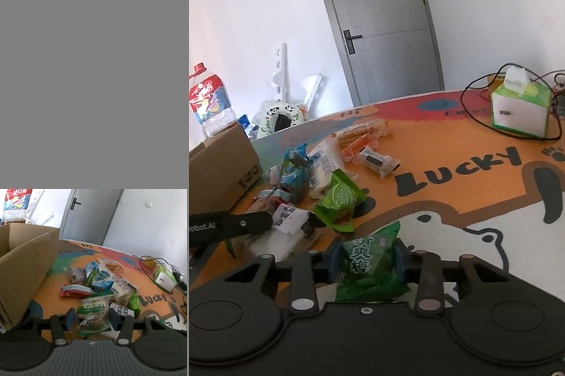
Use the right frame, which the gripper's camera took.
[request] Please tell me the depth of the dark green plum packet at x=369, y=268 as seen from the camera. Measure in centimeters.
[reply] 11.0 centimeters.
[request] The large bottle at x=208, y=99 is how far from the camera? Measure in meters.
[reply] 0.391 meters.
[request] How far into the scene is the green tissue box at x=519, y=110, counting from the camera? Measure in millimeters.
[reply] 259 millimeters.
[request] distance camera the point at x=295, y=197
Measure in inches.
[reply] 9.8 inches.
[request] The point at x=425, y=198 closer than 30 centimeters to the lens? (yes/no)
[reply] Yes.
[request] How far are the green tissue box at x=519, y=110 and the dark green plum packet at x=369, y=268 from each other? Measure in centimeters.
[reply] 31.1 centimeters.
